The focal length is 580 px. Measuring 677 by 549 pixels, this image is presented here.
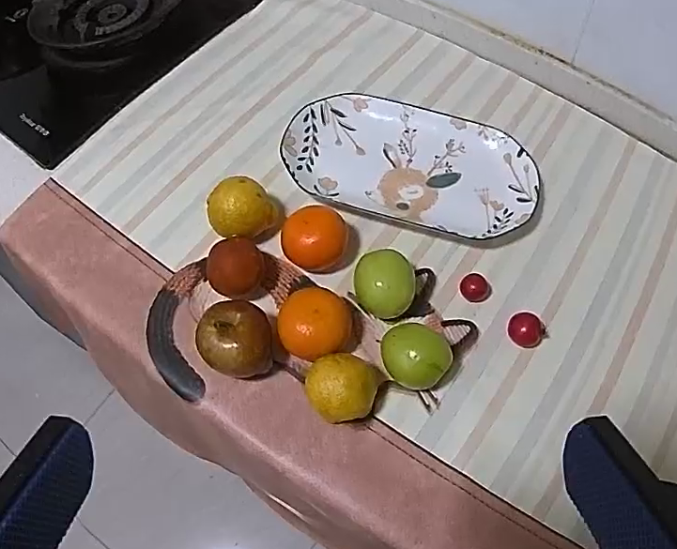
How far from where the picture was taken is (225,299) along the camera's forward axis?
53.6 centimetres

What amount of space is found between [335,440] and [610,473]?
0.398 meters

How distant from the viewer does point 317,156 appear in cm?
61.6

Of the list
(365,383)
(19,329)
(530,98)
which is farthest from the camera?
(19,329)

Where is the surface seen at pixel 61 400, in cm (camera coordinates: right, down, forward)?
(-67.0, 31.1, 126.6)

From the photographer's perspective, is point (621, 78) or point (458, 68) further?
point (458, 68)

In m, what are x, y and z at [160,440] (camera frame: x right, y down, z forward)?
(-0.402, 0.380, 1.230)

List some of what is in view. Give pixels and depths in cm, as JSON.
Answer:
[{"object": "green round apple", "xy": [385, 283], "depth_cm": 50.0}, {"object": "oval floral ceramic plate", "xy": [322, 141], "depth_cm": 62.5}]

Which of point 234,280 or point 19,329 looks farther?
point 19,329

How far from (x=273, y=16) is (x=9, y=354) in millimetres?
1109

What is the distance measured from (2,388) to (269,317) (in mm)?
1111

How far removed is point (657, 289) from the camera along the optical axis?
0.547 m

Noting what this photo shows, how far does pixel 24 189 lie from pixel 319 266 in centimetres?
37.1

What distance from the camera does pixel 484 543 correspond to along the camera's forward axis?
0.429 m

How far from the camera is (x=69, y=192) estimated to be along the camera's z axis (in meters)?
0.602

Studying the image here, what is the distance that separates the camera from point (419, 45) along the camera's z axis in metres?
0.724

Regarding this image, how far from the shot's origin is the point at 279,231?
1.897 feet

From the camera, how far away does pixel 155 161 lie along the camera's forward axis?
24.52 inches
